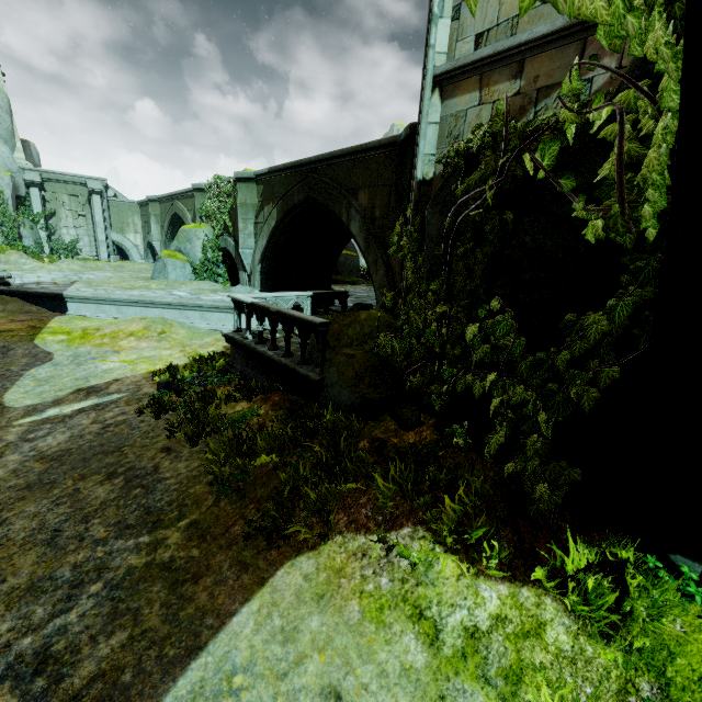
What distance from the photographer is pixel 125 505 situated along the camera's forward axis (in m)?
4.39

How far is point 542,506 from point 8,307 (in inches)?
683

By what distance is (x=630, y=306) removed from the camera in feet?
9.56

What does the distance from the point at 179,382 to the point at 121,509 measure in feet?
13.5

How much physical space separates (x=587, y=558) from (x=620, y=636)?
586mm

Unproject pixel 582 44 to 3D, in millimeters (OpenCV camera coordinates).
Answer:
(2633, -3480, 3984)

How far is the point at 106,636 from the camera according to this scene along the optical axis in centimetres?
297

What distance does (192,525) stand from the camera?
401 cm

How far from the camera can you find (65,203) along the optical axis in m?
25.6

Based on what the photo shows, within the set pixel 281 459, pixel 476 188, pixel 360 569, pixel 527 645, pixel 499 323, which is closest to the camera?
pixel 527 645

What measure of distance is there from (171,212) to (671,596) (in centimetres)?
2662

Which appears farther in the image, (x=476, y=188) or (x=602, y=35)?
(x=476, y=188)

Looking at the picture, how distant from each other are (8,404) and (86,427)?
97.1 inches

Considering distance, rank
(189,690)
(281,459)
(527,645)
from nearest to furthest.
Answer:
(189,690)
(527,645)
(281,459)

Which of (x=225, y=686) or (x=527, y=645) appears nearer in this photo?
(x=225, y=686)

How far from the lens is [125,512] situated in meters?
4.27

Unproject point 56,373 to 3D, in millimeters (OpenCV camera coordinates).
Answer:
(-7466, 570, 8898)

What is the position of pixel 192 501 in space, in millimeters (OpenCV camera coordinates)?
(-1972, 1877, 4367)

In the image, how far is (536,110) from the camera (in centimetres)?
442

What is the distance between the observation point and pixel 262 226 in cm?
1437

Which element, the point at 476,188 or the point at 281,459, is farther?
the point at 281,459

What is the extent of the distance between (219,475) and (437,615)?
9.95 feet

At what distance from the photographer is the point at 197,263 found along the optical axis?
1755cm
